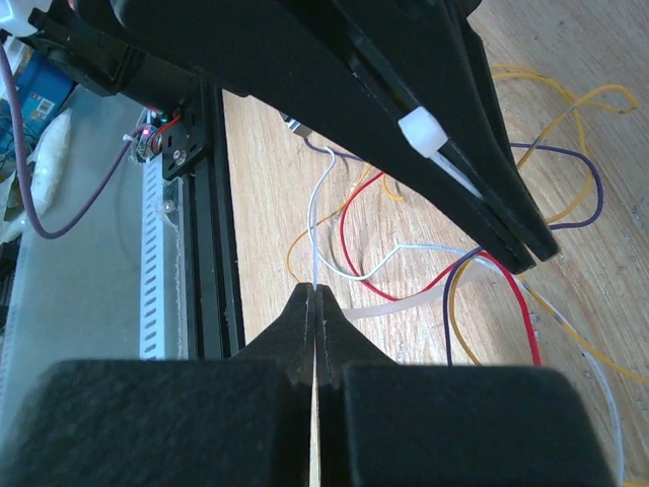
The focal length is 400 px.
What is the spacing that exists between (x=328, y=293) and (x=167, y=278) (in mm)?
277

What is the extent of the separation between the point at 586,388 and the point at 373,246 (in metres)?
0.127

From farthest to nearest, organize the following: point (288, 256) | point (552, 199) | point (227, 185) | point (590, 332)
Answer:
point (227, 185)
point (288, 256)
point (552, 199)
point (590, 332)

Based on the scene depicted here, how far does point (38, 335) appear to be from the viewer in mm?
517

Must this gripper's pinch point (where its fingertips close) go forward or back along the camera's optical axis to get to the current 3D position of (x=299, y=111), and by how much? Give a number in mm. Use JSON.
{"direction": "back", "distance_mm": 56}

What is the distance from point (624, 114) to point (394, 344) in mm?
155

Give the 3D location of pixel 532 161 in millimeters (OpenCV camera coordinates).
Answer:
(103, -42, 199)

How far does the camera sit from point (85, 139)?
601mm

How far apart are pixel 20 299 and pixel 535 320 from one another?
0.695 metres

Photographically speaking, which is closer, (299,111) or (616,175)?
(299,111)

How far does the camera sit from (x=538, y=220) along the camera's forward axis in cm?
10.5

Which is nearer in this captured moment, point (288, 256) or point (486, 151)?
point (486, 151)

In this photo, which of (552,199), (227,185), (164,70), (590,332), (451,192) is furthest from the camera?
(164,70)

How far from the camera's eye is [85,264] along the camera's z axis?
0.484m

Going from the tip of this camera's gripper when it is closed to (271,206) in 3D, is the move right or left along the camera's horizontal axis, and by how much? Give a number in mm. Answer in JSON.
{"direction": "left", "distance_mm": 38}

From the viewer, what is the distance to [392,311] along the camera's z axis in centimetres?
22.4

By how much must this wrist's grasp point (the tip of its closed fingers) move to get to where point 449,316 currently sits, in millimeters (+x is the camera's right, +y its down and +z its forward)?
(68, 18, 54)

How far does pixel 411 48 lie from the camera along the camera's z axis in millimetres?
85

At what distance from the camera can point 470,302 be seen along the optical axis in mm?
199

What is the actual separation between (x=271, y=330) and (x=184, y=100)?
386 mm

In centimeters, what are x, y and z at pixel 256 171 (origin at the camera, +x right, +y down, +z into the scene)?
(-5.9, -6.2, 33.3)

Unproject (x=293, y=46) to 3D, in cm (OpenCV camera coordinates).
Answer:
(-0.7, -4.2, 8.2)

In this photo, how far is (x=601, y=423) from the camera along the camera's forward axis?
155 mm

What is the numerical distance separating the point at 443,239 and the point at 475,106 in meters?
0.133

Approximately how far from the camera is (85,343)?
0.429 meters

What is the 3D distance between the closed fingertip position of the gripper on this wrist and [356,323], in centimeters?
9.5

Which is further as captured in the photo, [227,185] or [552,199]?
[227,185]
